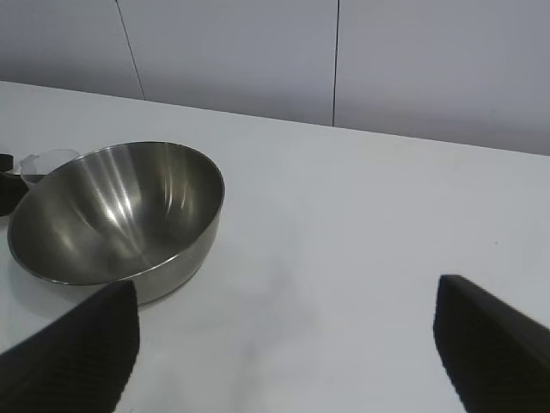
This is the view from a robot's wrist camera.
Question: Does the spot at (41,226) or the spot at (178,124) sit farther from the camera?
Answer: The spot at (178,124).

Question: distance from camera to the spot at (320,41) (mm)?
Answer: Around 690 millimetres.

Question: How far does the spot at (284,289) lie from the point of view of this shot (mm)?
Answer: Around 471 millimetres.

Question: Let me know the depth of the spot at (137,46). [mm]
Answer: Around 796 millimetres.

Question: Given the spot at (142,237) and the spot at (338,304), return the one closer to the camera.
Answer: The spot at (338,304).

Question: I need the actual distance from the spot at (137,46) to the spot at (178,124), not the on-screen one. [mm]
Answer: Around 170 millimetres.

